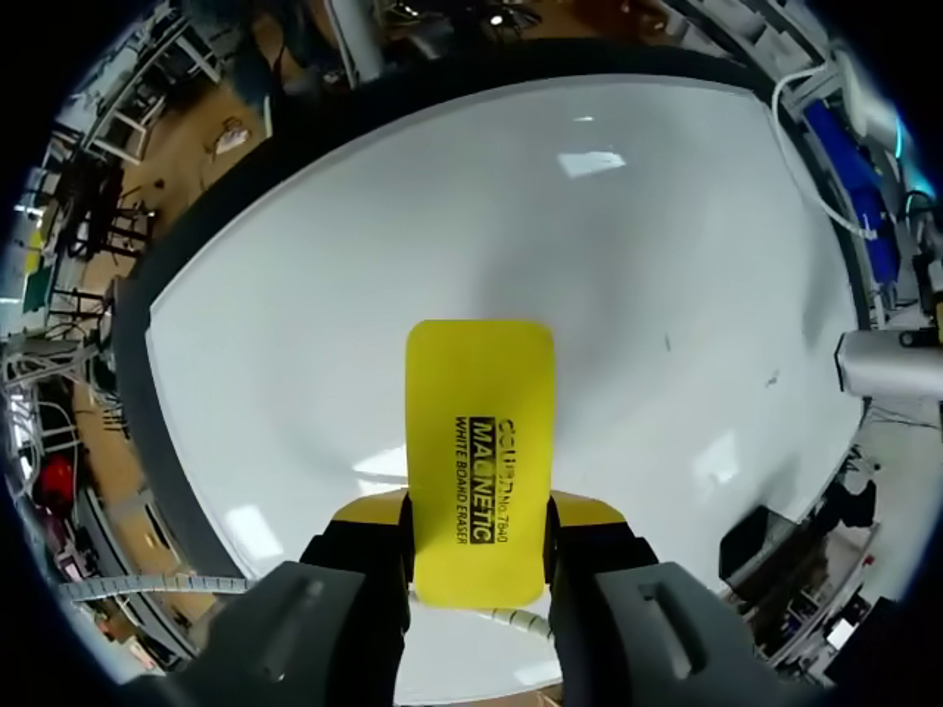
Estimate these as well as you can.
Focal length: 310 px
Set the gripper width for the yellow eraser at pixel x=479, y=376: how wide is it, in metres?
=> 0.043
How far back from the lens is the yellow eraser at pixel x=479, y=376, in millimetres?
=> 91
